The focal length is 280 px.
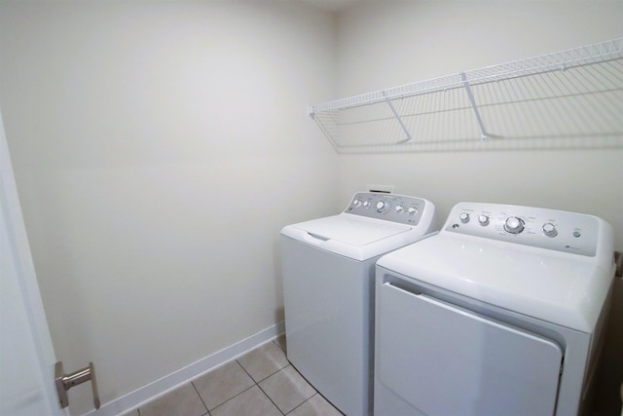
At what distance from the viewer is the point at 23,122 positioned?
1177 mm

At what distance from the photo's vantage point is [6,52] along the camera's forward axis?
1.12 m

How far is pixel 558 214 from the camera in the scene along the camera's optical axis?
116cm

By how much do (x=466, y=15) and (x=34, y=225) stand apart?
236cm

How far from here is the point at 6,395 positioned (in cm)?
39

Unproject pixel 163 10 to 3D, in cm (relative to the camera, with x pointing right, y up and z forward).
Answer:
(-78, 103, 145)

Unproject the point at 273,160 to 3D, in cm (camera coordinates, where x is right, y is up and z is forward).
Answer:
(-27, 34, 197)

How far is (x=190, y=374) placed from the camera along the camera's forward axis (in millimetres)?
1766

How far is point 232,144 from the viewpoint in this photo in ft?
5.82

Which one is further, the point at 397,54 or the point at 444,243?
the point at 397,54

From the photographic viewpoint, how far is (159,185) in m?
1.54

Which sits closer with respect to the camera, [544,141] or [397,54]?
[544,141]

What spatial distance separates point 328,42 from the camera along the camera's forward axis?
222cm

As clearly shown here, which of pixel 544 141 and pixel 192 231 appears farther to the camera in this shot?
pixel 192 231

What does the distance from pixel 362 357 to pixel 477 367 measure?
0.54 m

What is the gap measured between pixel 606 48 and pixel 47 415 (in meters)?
2.10

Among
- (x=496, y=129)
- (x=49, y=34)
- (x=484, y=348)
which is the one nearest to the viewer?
(x=484, y=348)

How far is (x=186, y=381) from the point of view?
1751 millimetres

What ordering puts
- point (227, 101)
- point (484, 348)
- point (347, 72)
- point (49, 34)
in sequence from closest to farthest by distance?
point (484, 348) < point (49, 34) < point (227, 101) < point (347, 72)

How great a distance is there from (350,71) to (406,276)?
1731 millimetres

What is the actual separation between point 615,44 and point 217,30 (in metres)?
1.90

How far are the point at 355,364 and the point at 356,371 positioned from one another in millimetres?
37

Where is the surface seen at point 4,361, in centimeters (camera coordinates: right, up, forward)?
(-43, -22, 39)
